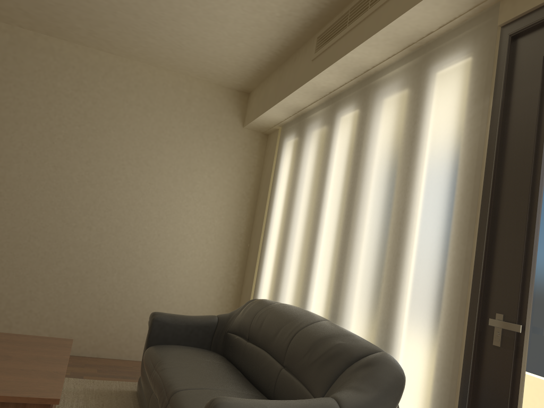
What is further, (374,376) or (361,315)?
(361,315)

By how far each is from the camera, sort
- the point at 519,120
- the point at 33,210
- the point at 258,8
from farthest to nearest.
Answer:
the point at 33,210 → the point at 258,8 → the point at 519,120

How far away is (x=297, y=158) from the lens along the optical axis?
4.31m

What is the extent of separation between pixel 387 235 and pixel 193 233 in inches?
107

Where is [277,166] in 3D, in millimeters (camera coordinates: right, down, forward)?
(51, -386, 4789)

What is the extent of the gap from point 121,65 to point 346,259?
10.5ft

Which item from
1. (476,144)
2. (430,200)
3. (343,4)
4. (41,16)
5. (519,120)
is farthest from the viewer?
(41,16)

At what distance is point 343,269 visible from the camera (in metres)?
3.12

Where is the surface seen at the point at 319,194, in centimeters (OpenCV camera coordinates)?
(37, -7, 370)

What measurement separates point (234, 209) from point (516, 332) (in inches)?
142

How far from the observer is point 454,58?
97.4 inches

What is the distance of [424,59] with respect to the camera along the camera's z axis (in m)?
2.73

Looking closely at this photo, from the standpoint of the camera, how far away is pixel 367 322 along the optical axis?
2.74m

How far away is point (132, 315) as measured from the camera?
4734 mm

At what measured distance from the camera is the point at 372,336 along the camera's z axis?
2671 mm

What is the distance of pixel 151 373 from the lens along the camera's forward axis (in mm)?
3106

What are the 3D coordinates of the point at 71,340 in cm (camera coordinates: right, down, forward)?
(-131, 89, 308)

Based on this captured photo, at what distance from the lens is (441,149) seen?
2432 millimetres

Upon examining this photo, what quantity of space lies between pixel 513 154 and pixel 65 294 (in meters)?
4.07

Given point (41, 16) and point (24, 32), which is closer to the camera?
point (41, 16)

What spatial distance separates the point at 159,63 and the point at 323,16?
209 centimetres

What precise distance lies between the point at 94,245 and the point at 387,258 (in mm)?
3105
